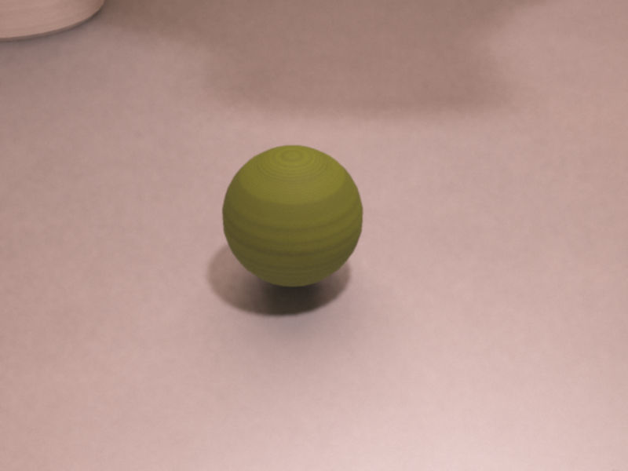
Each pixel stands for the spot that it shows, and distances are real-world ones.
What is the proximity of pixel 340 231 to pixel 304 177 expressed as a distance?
0.080 ft

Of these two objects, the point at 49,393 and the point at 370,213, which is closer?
the point at 49,393

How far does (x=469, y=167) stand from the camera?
42.7 centimetres

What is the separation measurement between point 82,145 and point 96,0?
18.8 cm

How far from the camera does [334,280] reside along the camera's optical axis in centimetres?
35.2

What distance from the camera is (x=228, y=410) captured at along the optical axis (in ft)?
0.960

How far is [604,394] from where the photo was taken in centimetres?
30.0

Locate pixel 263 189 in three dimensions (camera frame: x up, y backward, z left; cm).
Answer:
(1.7, -31.5, 1.9)

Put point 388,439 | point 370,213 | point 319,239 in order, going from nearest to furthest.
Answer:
point 388,439
point 319,239
point 370,213

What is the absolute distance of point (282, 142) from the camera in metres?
0.447

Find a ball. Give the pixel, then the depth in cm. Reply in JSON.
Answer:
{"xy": [292, 215], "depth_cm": 31.2}

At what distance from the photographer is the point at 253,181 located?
31.9 centimetres

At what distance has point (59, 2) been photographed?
0.555 meters

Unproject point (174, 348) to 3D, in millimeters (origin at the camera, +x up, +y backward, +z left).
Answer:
(-43, -318, 53)

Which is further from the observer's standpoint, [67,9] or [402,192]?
[67,9]

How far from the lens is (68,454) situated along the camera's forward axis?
0.277 meters

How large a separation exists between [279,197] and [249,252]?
25mm

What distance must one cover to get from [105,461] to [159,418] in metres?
0.024
